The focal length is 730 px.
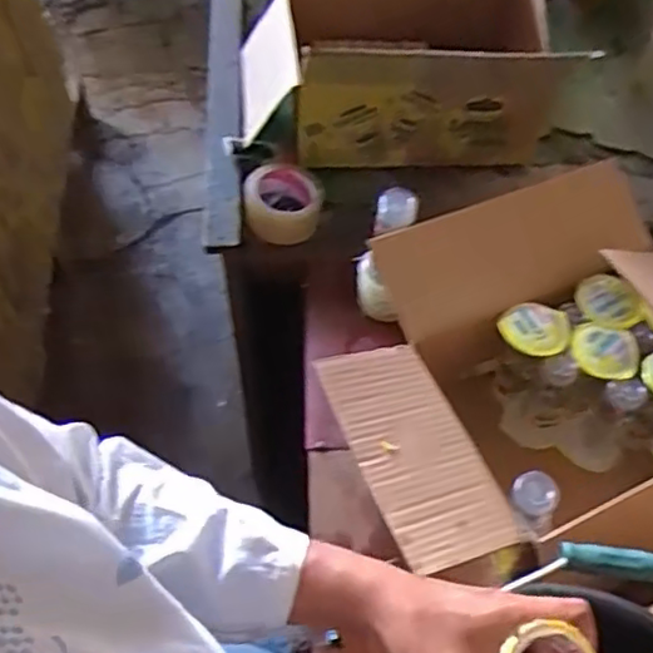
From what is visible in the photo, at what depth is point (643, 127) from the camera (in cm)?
112.5

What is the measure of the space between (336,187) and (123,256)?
962 millimetres

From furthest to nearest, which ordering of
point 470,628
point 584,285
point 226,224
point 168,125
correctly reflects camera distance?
point 168,125 > point 226,224 > point 584,285 > point 470,628

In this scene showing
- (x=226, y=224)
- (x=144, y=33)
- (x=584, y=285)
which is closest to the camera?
(x=584, y=285)

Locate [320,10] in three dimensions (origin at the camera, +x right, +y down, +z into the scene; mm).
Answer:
(-8, -527, 1258)

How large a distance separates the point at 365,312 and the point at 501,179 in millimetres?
305

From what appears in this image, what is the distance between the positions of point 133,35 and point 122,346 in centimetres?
121.5

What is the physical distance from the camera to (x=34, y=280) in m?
1.649

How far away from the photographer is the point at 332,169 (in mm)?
1023

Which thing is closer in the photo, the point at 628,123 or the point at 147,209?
the point at 628,123

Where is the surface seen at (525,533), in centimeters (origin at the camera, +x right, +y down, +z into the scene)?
(18.2, 18.9, 64.8)

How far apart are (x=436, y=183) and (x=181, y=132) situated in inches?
46.53

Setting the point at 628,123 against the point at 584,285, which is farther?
the point at 628,123

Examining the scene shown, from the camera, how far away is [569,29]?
1313 millimetres

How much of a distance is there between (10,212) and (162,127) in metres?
0.732

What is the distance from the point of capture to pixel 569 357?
0.761 meters

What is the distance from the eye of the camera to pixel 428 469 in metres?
0.660

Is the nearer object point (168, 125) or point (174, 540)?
point (174, 540)

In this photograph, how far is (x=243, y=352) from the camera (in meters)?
1.034

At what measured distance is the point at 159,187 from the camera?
1959 mm

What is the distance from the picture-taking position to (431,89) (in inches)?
36.13

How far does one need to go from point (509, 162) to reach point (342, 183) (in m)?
0.235

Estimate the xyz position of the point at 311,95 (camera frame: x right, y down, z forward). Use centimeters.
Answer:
(-1.7, -28.4, 92.2)
